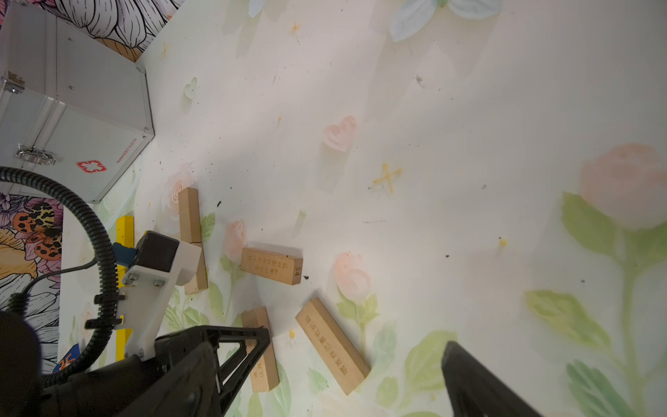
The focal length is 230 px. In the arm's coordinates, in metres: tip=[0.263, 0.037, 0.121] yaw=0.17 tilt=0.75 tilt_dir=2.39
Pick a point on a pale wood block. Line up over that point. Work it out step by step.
Pale wood block: at (272, 265)
Going straight down, the gripper lands at: (397, 296)
Gap right in the image ~ -0.125 m
Gap up in the image ~ 0.019 m
Image right, in the arm's axes = (cos(yaw), sin(yaw)) = (cos(0.17), sin(0.17)) = (0.986, 0.169)
Image up, in the arm's axes = (-sin(yaw), cos(yaw)) = (-0.169, 0.986)
Move = gap right * image right + gap up * image up = -0.125 * (0.986, 0.169) + 0.019 * (-0.169, 0.986) = (-0.126, -0.002) m
New position = tip + move = (0.263, 0.037) + (-0.126, -0.002) = (0.137, 0.035) m
Distance to move = sqrt((-0.126)**2 + (-0.002)**2) = 0.126 m
Lined up already (within 0.02 m)? 0.126 >= 0.02, so no
